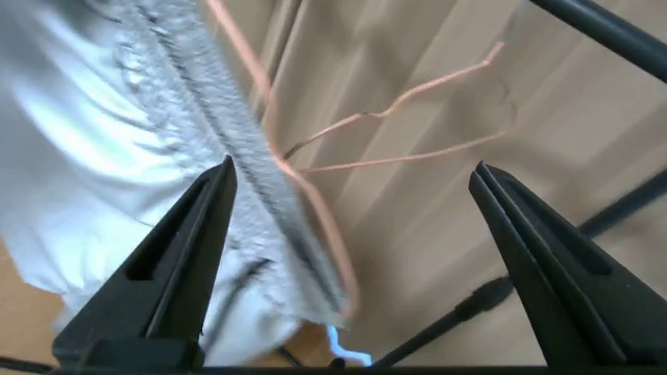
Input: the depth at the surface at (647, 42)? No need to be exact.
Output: 26 centimeters.
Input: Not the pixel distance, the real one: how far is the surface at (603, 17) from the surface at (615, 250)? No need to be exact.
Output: 39 centimeters.
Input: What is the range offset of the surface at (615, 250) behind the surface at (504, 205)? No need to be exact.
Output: 38 centimeters.
